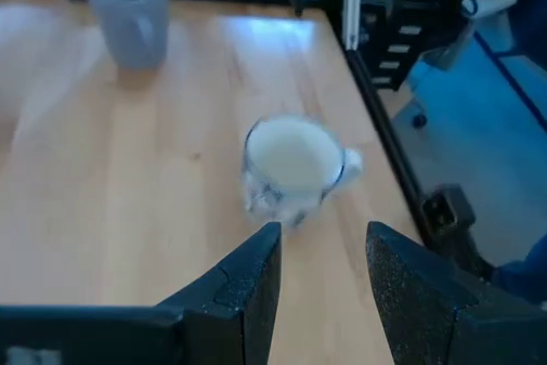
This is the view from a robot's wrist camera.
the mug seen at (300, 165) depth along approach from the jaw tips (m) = 0.191
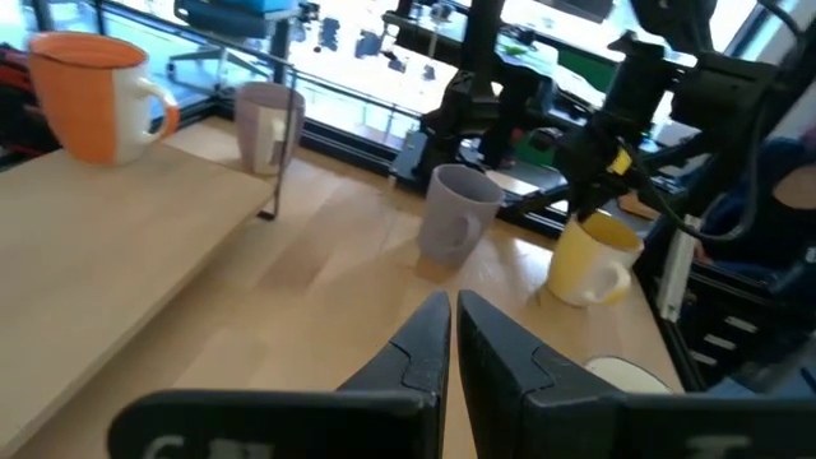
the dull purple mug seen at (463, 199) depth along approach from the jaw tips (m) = 0.339
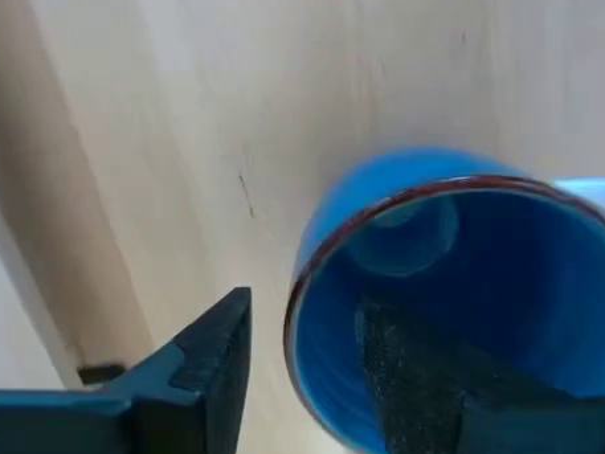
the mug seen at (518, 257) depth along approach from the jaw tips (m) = 0.034
